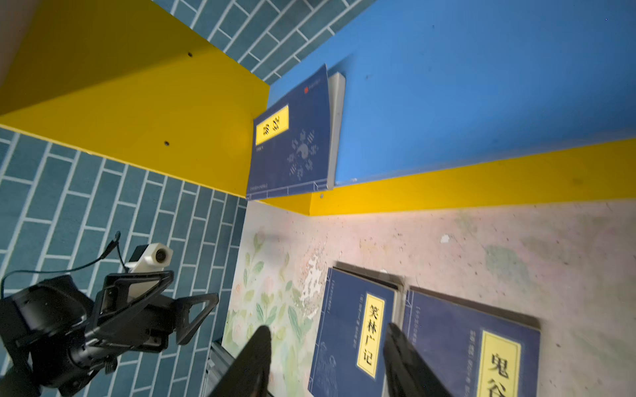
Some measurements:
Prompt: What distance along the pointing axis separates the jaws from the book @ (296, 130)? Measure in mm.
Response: 237

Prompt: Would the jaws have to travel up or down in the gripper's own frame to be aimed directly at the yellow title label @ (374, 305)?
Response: down

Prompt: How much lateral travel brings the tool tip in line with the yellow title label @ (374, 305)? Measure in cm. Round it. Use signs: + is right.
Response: +7

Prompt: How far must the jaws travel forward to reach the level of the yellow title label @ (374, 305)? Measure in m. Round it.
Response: 0.16

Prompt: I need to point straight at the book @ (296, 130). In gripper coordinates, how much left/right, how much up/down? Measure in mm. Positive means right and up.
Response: [-29, +41]

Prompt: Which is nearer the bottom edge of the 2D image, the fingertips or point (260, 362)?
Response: point (260, 362)

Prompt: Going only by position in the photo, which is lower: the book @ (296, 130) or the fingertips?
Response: the fingertips

